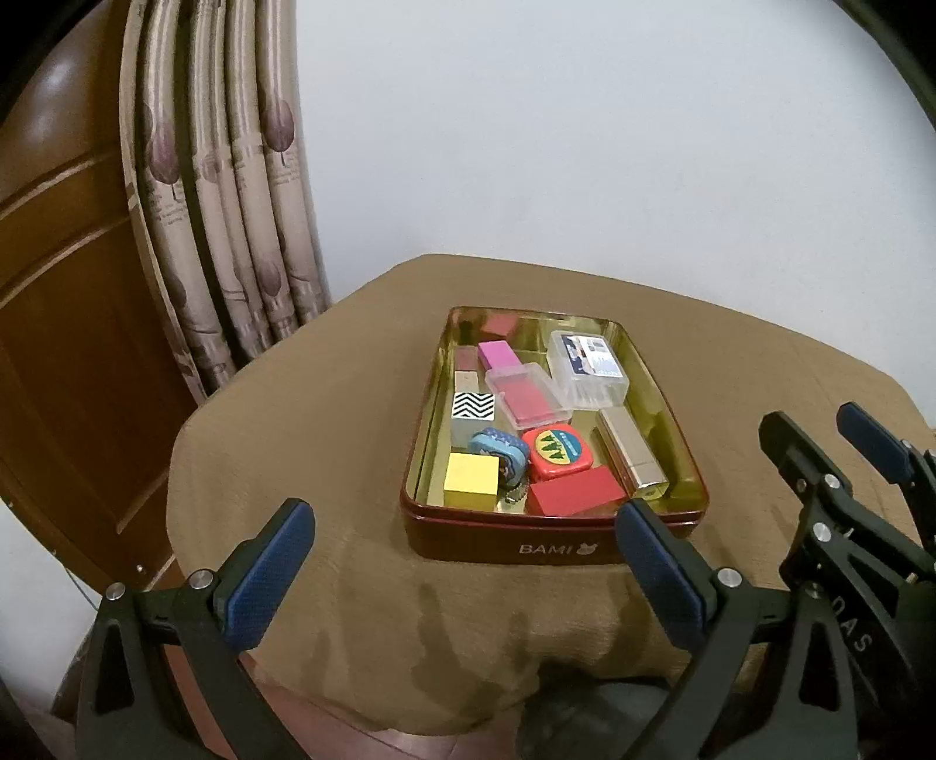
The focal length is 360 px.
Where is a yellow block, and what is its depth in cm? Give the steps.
Location: (471, 481)
Opposite edges: (444, 479), (498, 484)
Apparent size = √((498 - 444)² + (484 - 479)²) = 54 px
Real size ≈ 3.0 cm
Depth = focal length × real size / apparent size = 360 × 3.0 / 54 = 20.0 cm
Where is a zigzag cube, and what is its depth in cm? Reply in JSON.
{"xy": [472, 408], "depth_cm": 24.5}
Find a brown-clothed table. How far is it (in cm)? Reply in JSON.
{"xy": [328, 445], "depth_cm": 26.2}
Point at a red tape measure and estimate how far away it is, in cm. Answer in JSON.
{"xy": [557, 451], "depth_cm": 23.3}
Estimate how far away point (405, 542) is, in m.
0.200
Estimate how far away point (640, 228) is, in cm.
53.1
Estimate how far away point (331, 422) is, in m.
0.282
